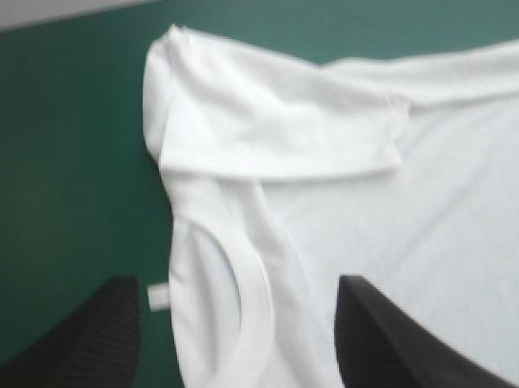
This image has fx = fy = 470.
Operator: Does aligning the hand with the folded sleeve seen at (268,113) involve moving right? Write 1 for yes and 0 for no.
Robot: 1
Operator: How much should the end effector move right or left, up or down, and forward or back to get to the collar seen at (244,333)? Use a full sentence.
Robot: The hand-frame displacement from the fingertips to the collar seen at (244,333) is 6 millimeters to the right, 138 millimeters down and 165 millimeters forward.
Operator: State the lateral offset of the small white tag seen at (158,297) with respect to the gripper tips. Use a full sentence.
Robot: For the fingers to line up with the small white tag seen at (158,297), the hand should shift 55 millimeters to the left.
Operator: The small white tag seen at (158,297): how far in front of the fingers, along the direction the hand points? Use a full sentence.
Robot: Depth-wise, along the approach, the small white tag seen at (158,297) lies in front of the fingers by 189 millimeters.
Operator: how far forward must the claw go to be level with the folded sleeve seen at (268,113)
Use a full sentence.
Robot: The remaining forward travel before the fingers are even with the folded sleeve seen at (268,113) is 269 millimeters.
